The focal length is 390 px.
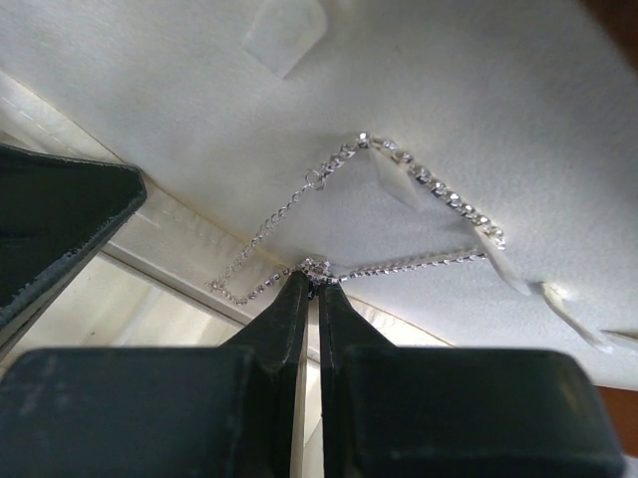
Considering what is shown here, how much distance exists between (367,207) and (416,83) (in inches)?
1.56

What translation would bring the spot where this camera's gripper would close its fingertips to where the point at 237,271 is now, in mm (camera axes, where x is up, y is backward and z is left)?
(5, -6, 30)

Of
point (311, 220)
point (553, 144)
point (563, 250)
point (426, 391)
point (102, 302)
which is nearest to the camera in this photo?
point (426, 391)

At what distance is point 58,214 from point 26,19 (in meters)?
0.045

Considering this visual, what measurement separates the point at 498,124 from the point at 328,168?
39mm

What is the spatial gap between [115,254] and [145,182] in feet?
0.149

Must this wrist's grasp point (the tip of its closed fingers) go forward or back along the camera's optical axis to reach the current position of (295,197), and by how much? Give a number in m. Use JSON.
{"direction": "back", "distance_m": 0.040}

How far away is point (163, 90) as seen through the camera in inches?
3.48

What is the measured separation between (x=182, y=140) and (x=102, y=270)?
5.30 inches

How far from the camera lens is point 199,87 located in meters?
0.084

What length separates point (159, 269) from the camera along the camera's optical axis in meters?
0.157

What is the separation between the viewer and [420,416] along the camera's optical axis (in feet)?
0.101

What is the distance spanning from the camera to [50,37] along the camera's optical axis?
87 mm

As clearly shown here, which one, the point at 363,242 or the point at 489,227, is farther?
the point at 363,242

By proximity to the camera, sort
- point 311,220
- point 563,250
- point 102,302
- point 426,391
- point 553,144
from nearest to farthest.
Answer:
point 426,391, point 553,144, point 563,250, point 311,220, point 102,302

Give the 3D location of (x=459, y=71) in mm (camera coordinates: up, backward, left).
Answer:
(27, -62, -22)

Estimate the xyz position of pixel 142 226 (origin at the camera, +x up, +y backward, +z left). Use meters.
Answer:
(0.005, -0.146, 0.067)

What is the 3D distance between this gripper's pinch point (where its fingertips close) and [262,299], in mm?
27

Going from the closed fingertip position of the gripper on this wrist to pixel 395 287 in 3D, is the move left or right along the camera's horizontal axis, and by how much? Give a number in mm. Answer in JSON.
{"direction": "right", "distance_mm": 29}

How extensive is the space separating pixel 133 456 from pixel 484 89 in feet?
0.222

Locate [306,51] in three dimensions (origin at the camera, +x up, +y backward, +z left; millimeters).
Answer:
(33, -68, 2)

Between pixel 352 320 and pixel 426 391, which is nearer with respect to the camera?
pixel 426 391

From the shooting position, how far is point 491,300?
119mm

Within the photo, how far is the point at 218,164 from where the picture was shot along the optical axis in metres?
0.108

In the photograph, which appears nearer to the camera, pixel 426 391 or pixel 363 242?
pixel 426 391

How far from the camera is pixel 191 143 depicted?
0.104 meters

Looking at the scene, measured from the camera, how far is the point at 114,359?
3.4cm
